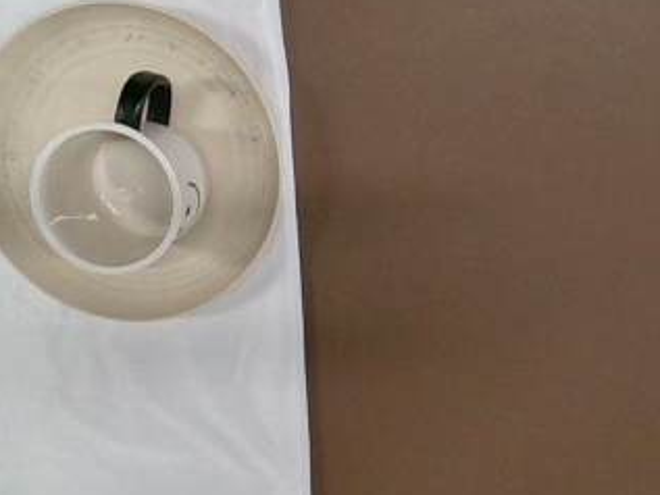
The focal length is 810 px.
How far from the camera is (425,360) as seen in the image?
620 millimetres

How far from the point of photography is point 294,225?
0.610 metres

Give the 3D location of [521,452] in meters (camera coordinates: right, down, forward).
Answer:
(0.153, 0.164, 0.624)

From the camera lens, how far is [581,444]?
0.615 meters

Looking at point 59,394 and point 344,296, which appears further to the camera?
point 59,394

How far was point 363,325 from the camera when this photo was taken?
0.622 meters

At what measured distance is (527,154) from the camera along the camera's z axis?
57.8 cm

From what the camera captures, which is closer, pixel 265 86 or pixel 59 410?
pixel 265 86

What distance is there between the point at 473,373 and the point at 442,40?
251 millimetres

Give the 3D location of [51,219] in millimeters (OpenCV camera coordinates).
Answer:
(-178, -18, 547)

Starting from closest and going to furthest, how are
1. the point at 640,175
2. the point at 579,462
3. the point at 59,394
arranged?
the point at 640,175 → the point at 579,462 → the point at 59,394

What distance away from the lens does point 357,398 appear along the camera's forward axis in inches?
24.98

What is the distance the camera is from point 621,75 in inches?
21.93

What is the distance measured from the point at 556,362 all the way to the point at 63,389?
1.272 feet

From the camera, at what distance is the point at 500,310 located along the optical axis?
0.604 meters

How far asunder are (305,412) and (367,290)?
111 millimetres

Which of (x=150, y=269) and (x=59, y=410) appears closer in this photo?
(x=150, y=269)

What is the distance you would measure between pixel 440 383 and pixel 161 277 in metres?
0.226

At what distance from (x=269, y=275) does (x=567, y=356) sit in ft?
0.774

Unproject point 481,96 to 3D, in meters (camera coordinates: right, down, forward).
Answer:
(0.110, -0.108, 0.575)

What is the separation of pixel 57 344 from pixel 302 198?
0.225 m

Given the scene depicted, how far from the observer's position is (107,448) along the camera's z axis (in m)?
0.665

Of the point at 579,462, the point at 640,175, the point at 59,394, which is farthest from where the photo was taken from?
the point at 59,394
